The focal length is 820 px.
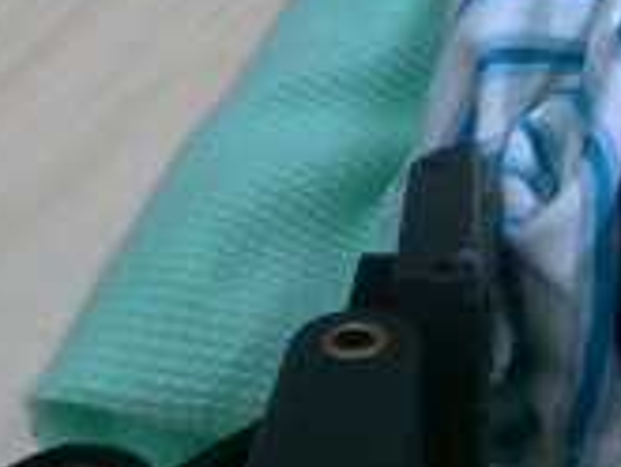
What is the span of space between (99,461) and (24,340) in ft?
0.352

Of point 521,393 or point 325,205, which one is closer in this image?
point 521,393

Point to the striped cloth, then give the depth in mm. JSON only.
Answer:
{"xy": [581, 88], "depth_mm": 99}

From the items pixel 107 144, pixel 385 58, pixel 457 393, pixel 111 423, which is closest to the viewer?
pixel 457 393

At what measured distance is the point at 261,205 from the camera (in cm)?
14.2

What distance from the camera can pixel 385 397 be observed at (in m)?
0.065

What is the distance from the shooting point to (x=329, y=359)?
70mm

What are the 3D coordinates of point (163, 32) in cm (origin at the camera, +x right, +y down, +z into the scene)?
(-3.4, -4.8, 20.0)

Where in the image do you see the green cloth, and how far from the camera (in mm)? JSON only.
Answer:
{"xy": [299, 201], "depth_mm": 140}

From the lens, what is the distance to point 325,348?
72mm

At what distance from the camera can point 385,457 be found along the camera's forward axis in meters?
0.059

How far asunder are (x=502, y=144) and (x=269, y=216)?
0.051m

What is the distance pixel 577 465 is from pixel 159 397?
0.055 m

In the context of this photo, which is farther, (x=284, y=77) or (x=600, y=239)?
(x=284, y=77)

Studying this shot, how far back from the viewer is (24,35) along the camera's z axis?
0.202 m

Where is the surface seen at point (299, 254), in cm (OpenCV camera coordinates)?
(-0.1, 0.3, 13.8)

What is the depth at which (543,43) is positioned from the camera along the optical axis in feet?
0.355

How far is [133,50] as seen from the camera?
0.198 m
